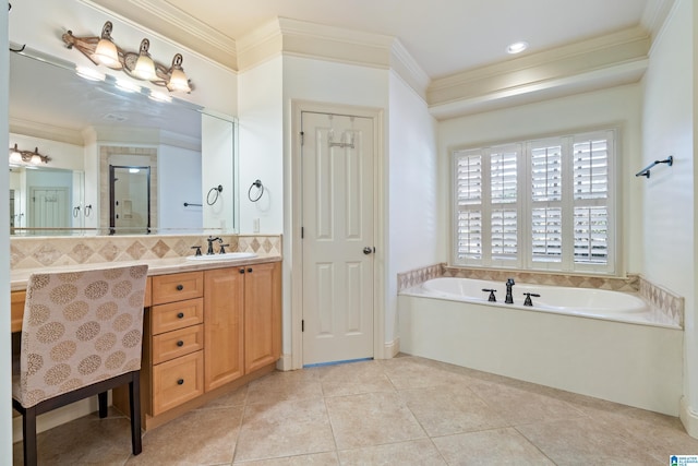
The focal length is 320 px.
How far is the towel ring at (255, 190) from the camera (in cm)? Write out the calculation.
Edges: (255, 179), (255, 202)
True size ≈ 18.5 cm
Apparent size = 202 - 179 = 23 px
Depth = focal length × true size / apparent size = 320 × 18.5 / 23 = 257.4 cm
